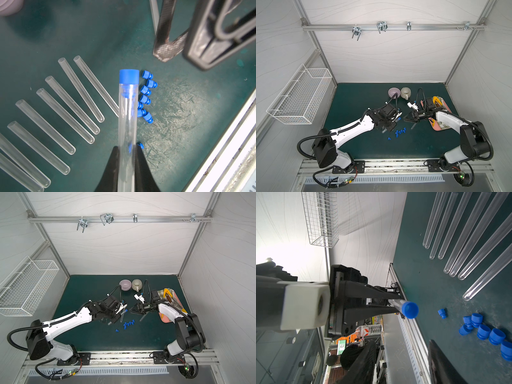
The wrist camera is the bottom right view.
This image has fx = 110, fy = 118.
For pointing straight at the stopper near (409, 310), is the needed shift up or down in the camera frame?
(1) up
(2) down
1
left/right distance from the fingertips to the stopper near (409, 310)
0.3 inches right
